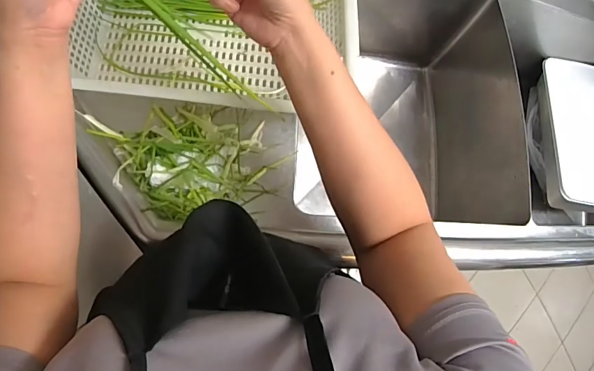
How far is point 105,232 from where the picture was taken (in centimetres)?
48.6

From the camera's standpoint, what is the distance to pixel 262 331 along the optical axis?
264 mm

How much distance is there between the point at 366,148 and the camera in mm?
370

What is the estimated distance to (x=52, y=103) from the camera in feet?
0.842

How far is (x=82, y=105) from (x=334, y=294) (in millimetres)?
462

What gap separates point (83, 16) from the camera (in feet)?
1.683

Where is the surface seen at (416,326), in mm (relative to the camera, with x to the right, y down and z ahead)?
(93, 101, 295)

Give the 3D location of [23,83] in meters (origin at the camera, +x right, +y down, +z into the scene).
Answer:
(-0.179, -0.069, 0.237)

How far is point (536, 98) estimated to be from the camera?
1.015 metres

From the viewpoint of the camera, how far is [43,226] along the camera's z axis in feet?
0.902

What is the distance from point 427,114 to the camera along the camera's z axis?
1.013 meters

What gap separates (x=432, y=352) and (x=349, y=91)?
221mm

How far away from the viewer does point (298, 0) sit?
339mm

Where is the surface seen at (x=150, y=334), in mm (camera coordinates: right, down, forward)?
(-87, 95, 246)

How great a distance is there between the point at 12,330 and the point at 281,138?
1.390 feet
